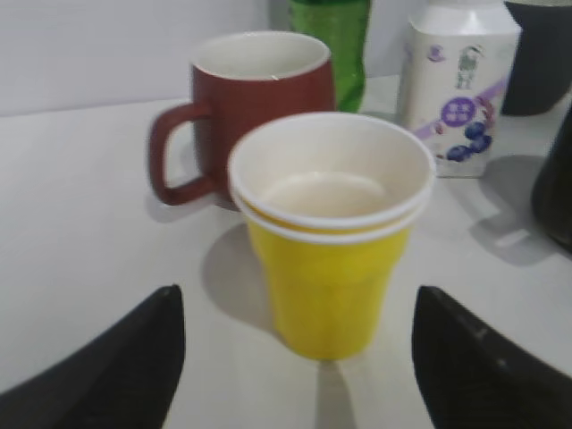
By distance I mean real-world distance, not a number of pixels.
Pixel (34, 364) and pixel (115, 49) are 11 inches apart.
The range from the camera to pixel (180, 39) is 15 inches.
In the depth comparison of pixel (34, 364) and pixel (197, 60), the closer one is pixel (34, 364).
